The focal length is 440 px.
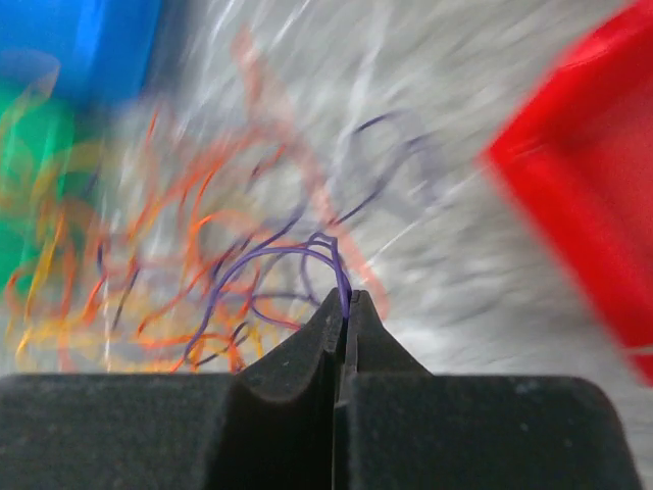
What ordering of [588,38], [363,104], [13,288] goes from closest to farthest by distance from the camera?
[588,38]
[363,104]
[13,288]

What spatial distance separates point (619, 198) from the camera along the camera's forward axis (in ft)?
0.642

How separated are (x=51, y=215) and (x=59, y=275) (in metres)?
0.048

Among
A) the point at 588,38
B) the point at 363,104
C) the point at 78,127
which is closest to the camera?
the point at 588,38

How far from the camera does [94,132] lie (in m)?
0.315

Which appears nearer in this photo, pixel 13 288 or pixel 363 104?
pixel 363 104

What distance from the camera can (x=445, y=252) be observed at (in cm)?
22.4

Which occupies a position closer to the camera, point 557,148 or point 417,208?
point 557,148

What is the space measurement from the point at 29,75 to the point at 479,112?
0.824 feet

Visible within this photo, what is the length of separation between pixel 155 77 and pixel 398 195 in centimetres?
18.4

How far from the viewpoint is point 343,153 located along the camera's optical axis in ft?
0.814

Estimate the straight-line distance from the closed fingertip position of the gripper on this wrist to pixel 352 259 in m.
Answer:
0.094

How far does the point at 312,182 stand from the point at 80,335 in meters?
0.189

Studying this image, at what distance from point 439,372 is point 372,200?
0.096 meters

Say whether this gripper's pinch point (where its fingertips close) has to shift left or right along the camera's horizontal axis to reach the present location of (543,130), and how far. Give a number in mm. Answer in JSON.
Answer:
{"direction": "right", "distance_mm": 78}

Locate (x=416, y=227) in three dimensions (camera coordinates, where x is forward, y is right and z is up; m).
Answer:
(0.230, 0.048, 0.009)

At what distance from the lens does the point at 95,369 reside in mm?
300

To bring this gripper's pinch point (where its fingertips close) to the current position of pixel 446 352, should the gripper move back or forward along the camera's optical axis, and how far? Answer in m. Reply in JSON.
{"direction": "forward", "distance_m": 0.071}

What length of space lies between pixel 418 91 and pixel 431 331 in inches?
5.03

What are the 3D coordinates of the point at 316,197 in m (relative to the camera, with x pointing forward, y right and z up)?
(0.252, -0.005, 0.027)

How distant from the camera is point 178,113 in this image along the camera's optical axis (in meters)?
0.291

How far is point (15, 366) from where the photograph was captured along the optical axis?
12.80 inches

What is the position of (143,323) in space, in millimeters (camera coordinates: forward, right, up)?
(289, -114, -49)

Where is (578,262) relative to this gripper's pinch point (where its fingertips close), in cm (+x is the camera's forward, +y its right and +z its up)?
(2.2, 9.5, 1.1)

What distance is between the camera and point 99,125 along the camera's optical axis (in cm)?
31.4

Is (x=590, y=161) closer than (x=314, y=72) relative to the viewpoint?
Yes

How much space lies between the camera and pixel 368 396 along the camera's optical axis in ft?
0.105
